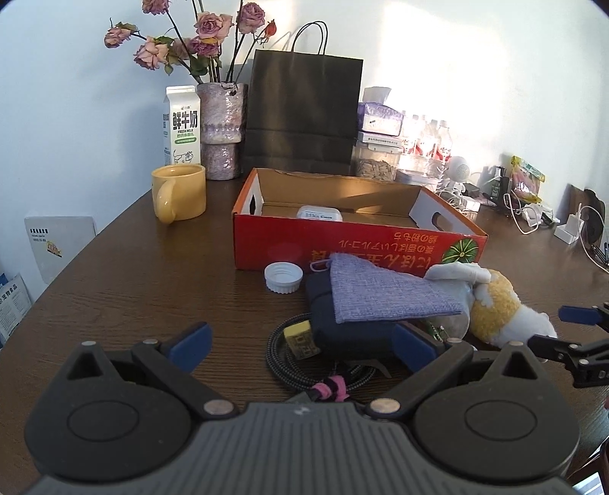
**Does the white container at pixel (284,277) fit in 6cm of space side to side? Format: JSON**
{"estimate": true}

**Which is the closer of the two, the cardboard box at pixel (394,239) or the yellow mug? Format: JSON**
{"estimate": "cardboard box"}

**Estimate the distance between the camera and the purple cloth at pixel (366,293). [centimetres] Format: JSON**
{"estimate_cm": 22}

